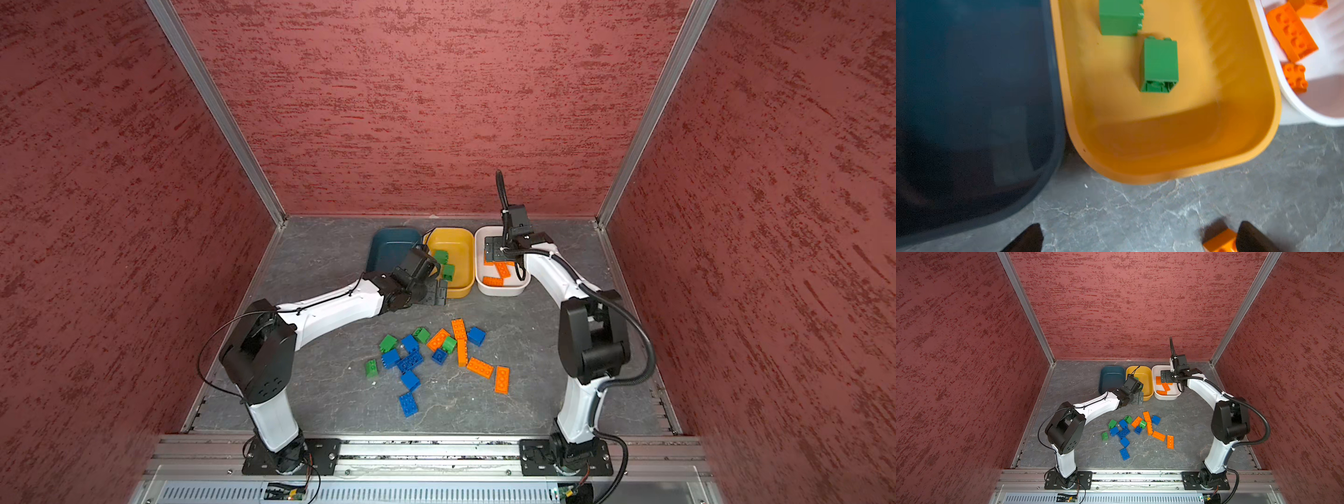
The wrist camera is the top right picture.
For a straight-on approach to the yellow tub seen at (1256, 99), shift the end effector 4.0 inches right and 1.0 inches up.
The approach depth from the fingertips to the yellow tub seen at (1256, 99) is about 3.9 inches.
